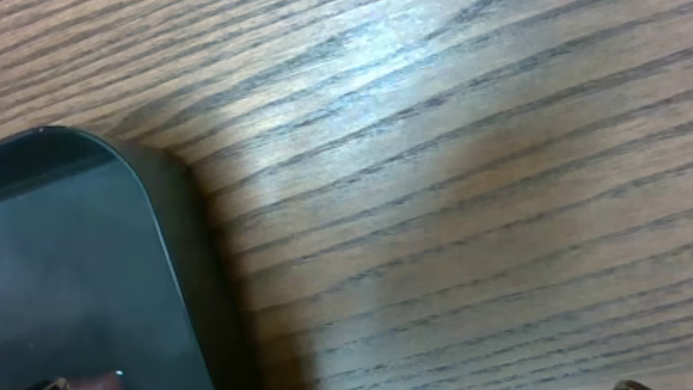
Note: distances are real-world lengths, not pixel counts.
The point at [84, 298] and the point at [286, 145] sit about 3.4 inches from each other.
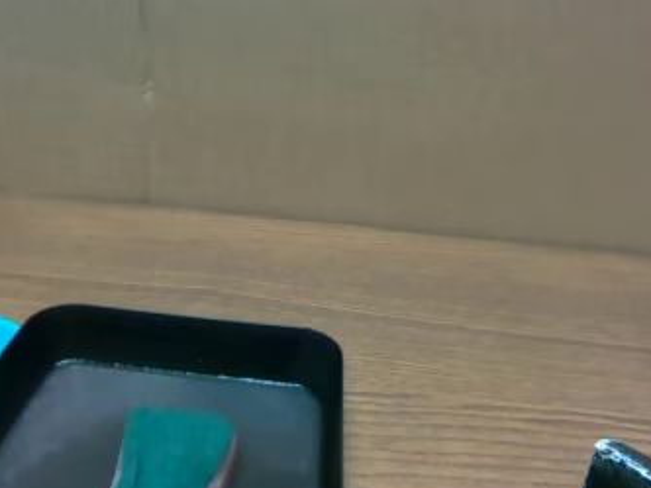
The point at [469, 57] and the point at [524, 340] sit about 9.8 inches from each other.
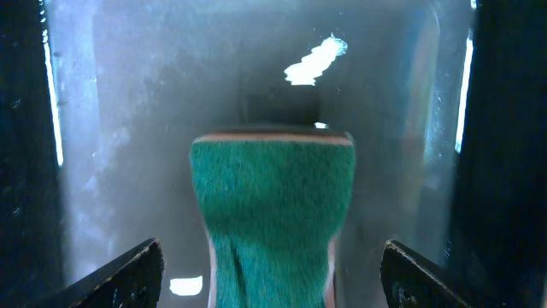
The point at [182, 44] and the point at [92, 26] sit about 1.5 inches from each other.
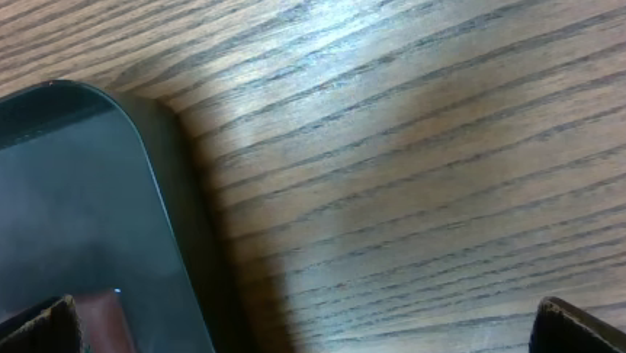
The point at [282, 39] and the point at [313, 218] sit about 2.5 inches from each other.
